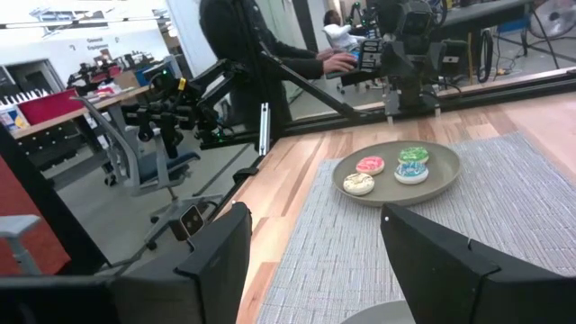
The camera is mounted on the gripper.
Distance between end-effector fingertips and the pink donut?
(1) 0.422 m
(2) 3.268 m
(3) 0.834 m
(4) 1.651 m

1

